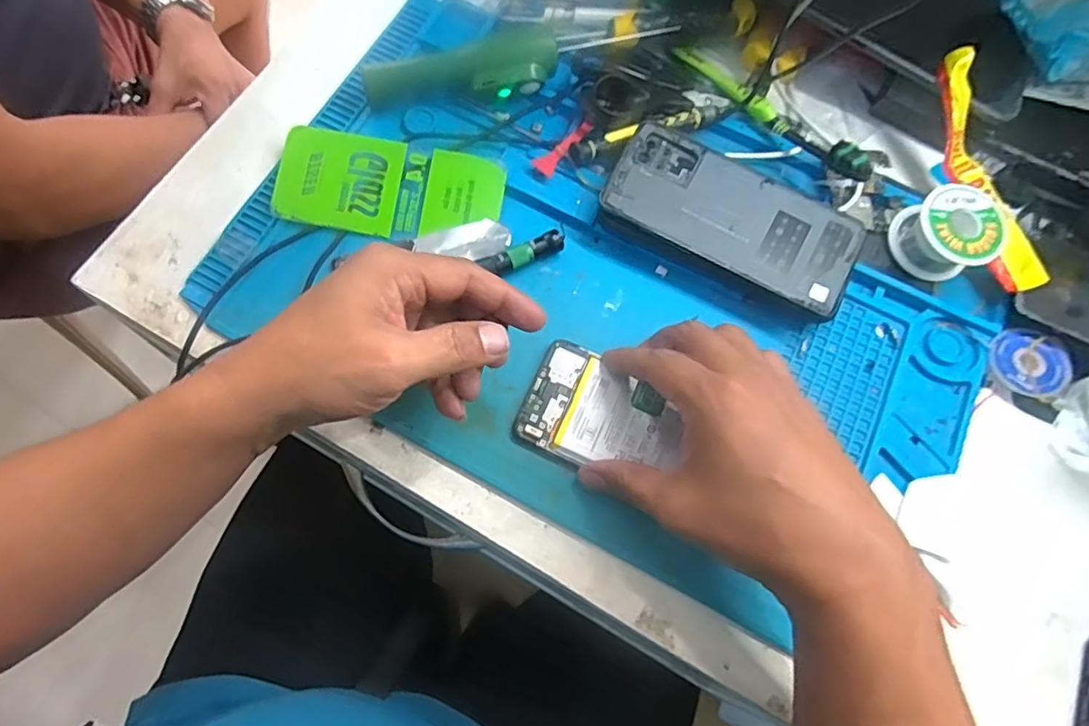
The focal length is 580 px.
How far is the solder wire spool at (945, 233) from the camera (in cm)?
37.6
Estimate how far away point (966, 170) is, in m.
0.367
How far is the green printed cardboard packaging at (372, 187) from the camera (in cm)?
39.8
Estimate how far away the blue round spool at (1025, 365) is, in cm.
36.7
